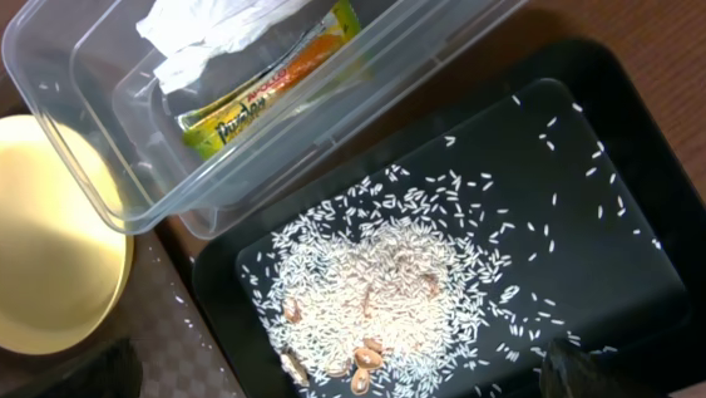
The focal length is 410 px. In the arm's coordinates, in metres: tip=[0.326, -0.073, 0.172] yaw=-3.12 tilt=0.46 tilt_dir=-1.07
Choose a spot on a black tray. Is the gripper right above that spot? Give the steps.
Black tray: pixel (670, 330)
Spot straight below the gripper: (397, 271)
Offset right in the image ≈ 0.157 m
Offset up in the image ≈ -0.028 m
Image right, in the arm's axes = (cos(yaw), sin(yaw)) = (cos(-3.12), sin(-3.12)) = (-1.000, -0.022)
Image up, in the arm's axes = (-sin(yaw), cos(yaw)) = (0.022, -1.000)
Move = offset right × image right + offset up × image up = 0.157 × (-1.000, -0.022) + (-0.028) × (0.022, -1.000) = (-0.158, 0.025) m
New position = tip + move = (0.326, -0.073) + (-0.158, 0.025) = (0.168, -0.048) m
Distance to move = √((-0.158)² + 0.025²) = 0.160 m
Lined up (within 0.02 m)? 0.160 ≥ 0.02, so no
